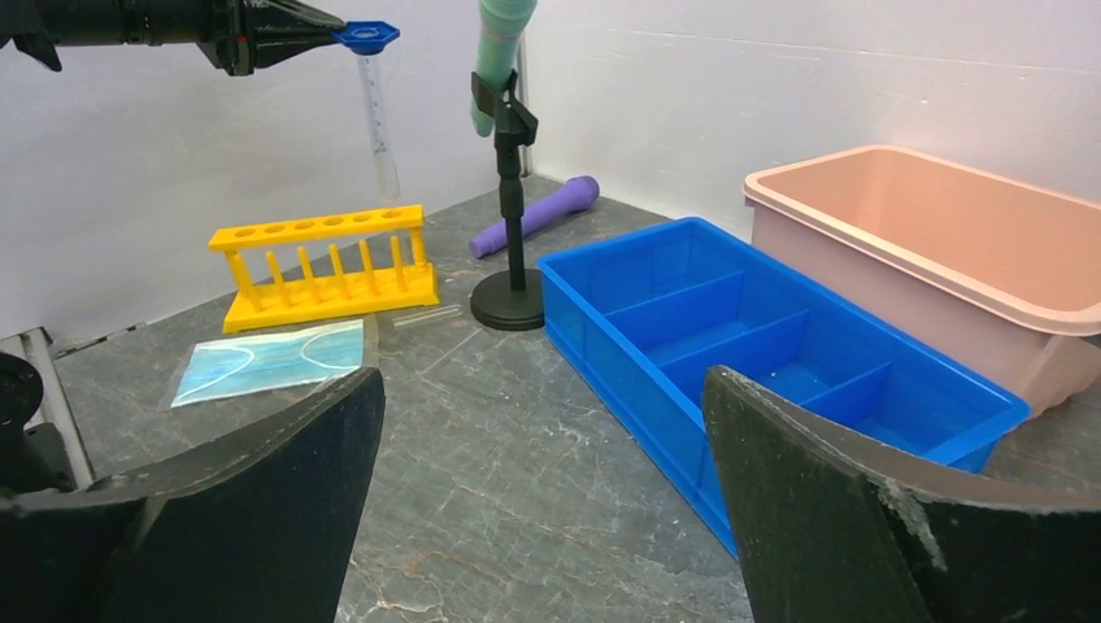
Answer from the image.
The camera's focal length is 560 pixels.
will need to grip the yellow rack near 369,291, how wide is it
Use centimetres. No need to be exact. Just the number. 11
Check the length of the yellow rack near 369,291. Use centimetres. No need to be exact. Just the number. 21
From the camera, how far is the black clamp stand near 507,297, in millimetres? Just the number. 618
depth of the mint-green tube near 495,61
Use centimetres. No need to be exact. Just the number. 48
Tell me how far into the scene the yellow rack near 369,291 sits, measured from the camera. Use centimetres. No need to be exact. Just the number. 64
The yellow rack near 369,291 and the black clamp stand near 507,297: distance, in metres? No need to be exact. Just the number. 0.16
